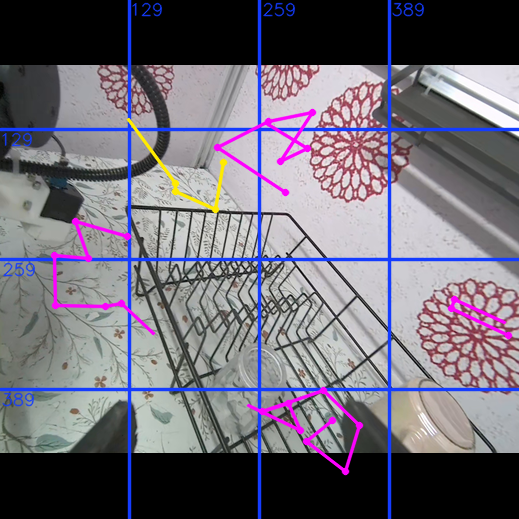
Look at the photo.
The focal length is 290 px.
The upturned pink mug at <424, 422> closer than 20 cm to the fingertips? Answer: No
